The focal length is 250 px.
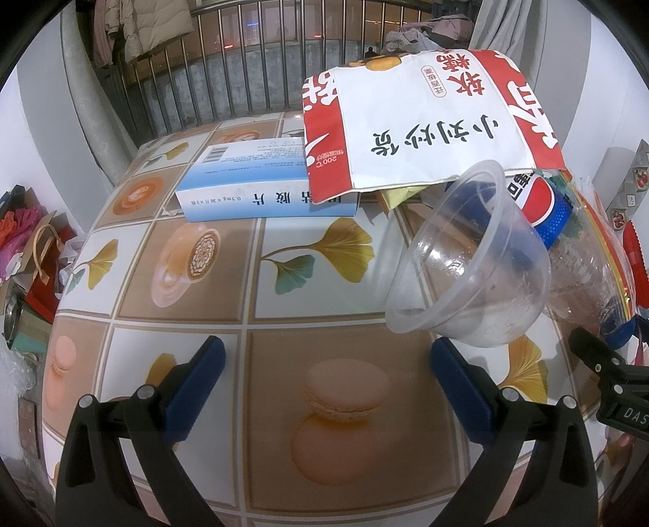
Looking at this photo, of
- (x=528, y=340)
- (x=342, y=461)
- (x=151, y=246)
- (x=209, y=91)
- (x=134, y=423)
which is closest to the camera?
(x=134, y=423)

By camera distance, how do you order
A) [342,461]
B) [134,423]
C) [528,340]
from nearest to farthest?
[134,423] < [342,461] < [528,340]

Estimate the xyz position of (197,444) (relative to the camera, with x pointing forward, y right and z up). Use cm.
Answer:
(8.5, -5.7, -7.7)

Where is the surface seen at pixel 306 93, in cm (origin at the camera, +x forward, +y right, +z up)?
(15.1, -1.3, 13.3)

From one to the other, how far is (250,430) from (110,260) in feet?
0.56

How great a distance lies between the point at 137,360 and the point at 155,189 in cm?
17.8

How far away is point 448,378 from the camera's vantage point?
0.09m

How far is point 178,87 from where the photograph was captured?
49.26 inches

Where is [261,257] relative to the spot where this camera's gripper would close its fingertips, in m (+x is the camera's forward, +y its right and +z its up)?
(0.016, -0.037, 0.045)

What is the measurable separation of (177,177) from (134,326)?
164mm

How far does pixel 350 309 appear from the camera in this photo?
0.13 meters

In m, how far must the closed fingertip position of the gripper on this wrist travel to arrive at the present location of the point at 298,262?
0.05

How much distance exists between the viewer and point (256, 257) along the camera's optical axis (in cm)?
14.6

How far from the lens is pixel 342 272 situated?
0.14 m

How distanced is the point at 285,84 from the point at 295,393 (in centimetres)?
202.8

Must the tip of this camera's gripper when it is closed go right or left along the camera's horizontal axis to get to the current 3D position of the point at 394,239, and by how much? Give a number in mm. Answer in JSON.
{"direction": "right", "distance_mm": 45}

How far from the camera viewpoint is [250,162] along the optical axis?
0.520 feet

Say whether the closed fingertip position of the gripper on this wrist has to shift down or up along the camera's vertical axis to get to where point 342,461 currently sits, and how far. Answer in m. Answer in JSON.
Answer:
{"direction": "down", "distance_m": 0.043}

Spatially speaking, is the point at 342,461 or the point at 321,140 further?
the point at 321,140

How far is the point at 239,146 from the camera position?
0.18 metres

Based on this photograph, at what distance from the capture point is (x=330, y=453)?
87 millimetres

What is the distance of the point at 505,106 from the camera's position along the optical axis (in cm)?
9.7

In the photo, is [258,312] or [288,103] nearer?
[258,312]

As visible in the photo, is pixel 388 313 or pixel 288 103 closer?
pixel 388 313

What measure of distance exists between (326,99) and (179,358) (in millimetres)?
183

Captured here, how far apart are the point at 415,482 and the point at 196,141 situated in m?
0.39

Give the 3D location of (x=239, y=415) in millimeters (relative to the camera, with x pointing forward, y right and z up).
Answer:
(95, -37, -62)
